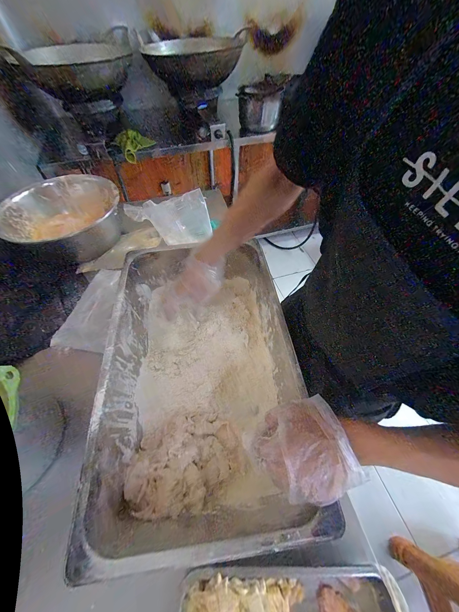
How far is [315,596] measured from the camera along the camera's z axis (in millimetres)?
307

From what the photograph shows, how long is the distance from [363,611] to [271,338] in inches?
15.61

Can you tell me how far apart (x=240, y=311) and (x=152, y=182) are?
137.8cm

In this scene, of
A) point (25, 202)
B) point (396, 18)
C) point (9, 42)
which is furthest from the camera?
point (9, 42)

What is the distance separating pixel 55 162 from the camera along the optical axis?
1.032 metres

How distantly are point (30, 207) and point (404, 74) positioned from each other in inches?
38.69

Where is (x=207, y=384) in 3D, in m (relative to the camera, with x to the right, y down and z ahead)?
(-0.048, 0.174, 0.472)

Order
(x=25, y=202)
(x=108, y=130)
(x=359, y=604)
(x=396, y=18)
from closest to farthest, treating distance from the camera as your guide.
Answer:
(x=396, y=18) < (x=359, y=604) < (x=25, y=202) < (x=108, y=130)

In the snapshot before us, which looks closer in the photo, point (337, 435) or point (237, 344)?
point (337, 435)

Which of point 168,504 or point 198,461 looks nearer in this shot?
point 168,504

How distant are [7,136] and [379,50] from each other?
1295 millimetres

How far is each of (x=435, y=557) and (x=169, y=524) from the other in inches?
47.48

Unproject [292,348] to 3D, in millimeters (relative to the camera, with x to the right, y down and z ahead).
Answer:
(110, 73, 369)

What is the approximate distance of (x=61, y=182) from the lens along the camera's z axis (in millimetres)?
730

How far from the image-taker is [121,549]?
277mm

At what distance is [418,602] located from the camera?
73.5cm

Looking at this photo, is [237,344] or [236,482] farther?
[237,344]

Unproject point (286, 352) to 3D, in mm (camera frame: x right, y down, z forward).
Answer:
(102, 84, 379)

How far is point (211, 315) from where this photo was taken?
0.527m

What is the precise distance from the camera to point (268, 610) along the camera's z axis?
0.284 metres

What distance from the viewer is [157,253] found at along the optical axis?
517 mm

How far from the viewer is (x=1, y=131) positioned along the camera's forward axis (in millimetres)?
825

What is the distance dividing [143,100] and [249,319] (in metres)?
1.443
